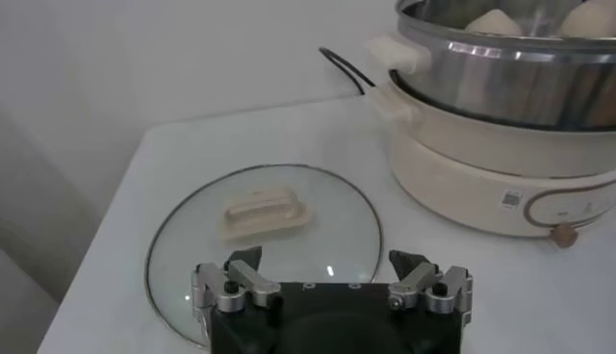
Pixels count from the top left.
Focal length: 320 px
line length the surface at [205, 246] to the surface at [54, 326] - 6.4 inches
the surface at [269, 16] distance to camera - 22.3 inches
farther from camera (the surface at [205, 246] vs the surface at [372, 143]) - the surface at [372, 143]
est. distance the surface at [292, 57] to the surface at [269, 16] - 3.3 inches
